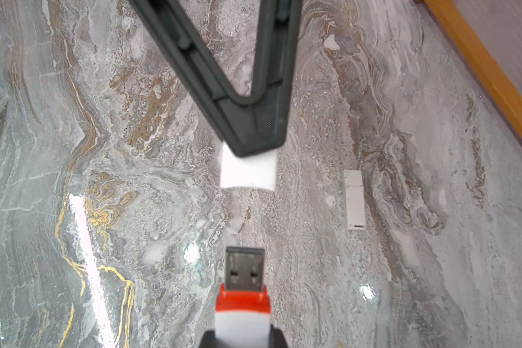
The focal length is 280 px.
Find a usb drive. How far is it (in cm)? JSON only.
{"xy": [243, 321], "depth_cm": 8.7}
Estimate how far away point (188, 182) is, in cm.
27.1
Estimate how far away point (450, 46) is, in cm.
33.2
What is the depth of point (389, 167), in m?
0.287
